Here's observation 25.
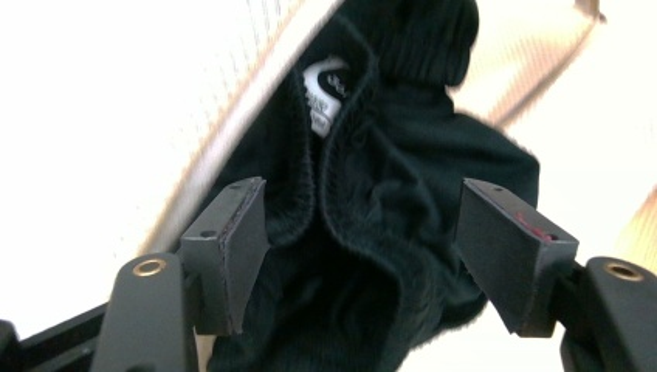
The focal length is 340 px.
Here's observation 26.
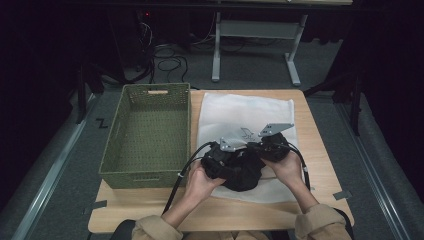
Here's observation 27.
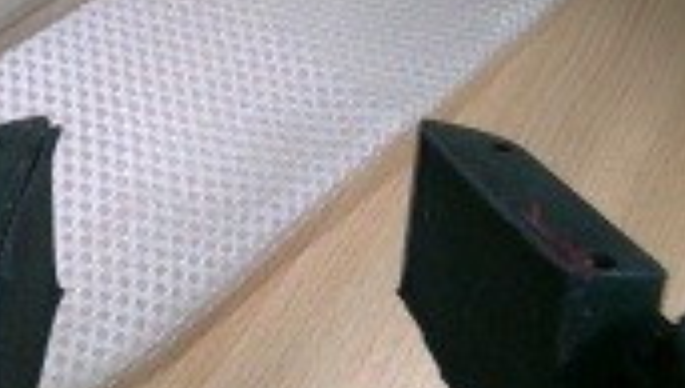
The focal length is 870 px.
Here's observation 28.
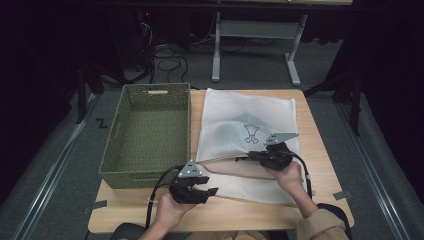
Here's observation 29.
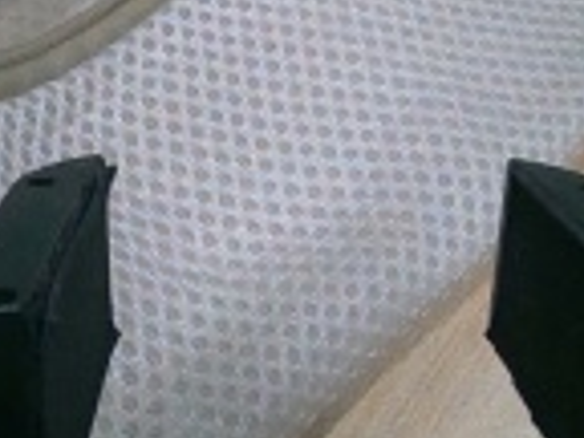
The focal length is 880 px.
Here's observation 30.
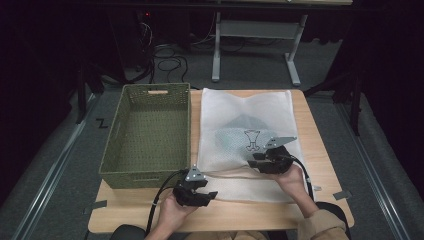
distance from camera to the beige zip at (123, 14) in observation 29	15.7 centimetres
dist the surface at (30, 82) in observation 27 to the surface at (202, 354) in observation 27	7.4 centimetres
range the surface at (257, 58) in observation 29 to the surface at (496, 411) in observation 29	7.5 centimetres
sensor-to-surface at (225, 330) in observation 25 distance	7.0 centimetres
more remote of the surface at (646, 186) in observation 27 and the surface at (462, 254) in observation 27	The surface at (646, 186) in observation 27
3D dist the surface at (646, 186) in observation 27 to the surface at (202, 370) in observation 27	14.4 centimetres
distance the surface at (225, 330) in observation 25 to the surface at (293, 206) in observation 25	6.4 centimetres
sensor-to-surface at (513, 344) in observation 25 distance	16.9 centimetres
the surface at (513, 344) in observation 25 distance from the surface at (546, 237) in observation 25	13.4 centimetres
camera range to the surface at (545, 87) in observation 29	18.0 centimetres
